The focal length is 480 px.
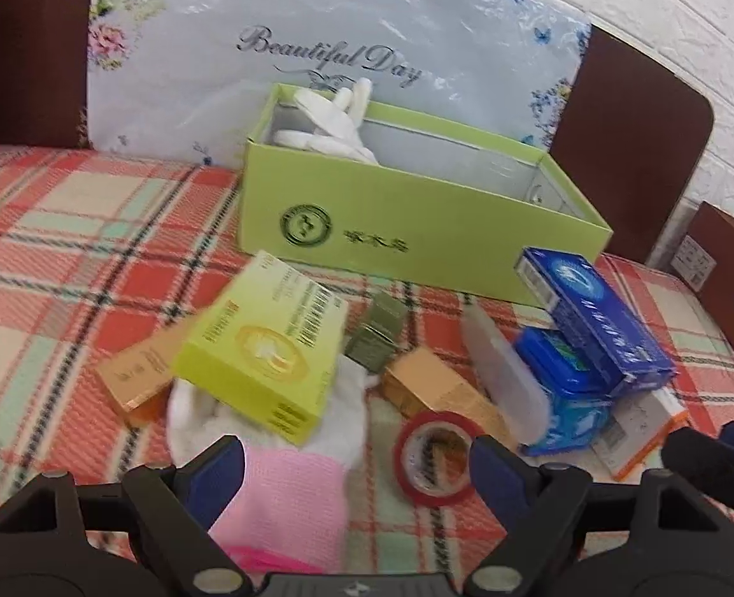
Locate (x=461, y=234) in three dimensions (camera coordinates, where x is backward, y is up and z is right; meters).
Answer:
(-0.333, 0.046, 0.067)

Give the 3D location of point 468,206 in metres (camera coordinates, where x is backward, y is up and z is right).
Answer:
(-0.317, 0.064, 0.070)

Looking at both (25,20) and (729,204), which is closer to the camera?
(25,20)

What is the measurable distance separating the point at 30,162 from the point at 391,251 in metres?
0.38

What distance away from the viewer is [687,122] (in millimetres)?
438

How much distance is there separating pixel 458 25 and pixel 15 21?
45.6cm

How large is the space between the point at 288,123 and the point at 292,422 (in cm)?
31.7

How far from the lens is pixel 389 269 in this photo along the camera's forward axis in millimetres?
352

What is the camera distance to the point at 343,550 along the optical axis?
7.48 inches

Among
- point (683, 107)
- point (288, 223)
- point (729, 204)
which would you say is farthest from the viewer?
point (729, 204)

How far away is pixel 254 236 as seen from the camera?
0.33 metres

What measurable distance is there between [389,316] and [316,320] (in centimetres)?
4.7

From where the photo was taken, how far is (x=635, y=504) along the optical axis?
0.08 m

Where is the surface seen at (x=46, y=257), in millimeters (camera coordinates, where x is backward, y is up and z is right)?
(-281, 33, -228)

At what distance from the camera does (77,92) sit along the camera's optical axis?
1.282 feet

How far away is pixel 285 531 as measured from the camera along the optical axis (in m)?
0.17

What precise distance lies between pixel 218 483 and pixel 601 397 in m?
0.21

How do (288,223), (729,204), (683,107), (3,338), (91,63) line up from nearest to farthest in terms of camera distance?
(3,338), (288,223), (91,63), (683,107), (729,204)

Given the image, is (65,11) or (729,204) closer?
(65,11)

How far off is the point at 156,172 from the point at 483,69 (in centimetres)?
32.7

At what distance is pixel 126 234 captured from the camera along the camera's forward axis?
320 millimetres

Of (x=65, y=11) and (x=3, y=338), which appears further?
(x=65, y=11)

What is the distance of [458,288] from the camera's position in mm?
367
